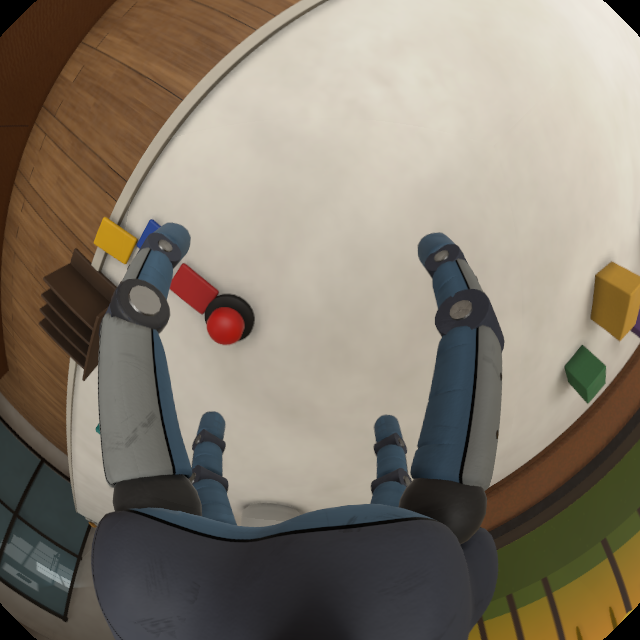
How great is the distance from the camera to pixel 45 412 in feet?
6.253

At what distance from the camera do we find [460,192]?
29.3cm

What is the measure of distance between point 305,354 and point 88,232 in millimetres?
1646

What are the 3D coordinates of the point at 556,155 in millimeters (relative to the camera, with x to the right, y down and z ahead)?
(414, -288, 245)

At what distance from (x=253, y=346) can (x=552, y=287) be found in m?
0.587

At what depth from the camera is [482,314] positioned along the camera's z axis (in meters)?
0.058

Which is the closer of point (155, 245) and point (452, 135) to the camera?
point (155, 245)

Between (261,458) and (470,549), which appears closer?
(470,549)

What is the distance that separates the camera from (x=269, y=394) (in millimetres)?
446

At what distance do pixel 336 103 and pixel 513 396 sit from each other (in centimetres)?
72.1

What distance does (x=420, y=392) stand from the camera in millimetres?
467

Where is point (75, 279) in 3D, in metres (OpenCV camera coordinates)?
(-0.404, -0.067, 0.285)

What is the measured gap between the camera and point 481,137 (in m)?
0.250

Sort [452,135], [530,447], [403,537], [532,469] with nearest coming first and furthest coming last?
1. [403,537]
2. [452,135]
3. [530,447]
4. [532,469]

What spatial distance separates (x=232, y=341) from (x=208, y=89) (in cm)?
34.2

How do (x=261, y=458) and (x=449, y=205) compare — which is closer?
(x=449, y=205)

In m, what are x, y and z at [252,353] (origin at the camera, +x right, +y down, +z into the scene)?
(-0.108, 0.054, 0.402)

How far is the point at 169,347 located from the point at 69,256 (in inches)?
65.18

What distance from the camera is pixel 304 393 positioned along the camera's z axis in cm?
44.8

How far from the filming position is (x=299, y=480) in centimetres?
61.6

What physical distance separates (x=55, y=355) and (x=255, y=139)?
272.7cm

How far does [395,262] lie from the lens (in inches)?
13.42

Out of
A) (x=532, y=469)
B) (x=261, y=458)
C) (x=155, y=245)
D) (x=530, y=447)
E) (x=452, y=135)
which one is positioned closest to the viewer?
(x=155, y=245)
